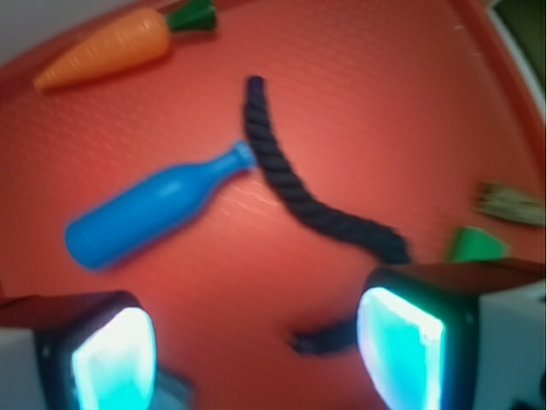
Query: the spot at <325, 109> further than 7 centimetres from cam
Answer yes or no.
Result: yes
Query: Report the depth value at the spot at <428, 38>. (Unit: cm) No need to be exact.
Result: about 19 centimetres
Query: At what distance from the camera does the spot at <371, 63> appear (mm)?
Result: about 189 millimetres
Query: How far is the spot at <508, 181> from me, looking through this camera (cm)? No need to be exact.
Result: about 18 centimetres
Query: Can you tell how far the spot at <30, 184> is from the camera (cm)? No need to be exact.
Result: about 18 centimetres
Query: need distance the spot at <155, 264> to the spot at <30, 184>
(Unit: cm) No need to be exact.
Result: about 10 centimetres
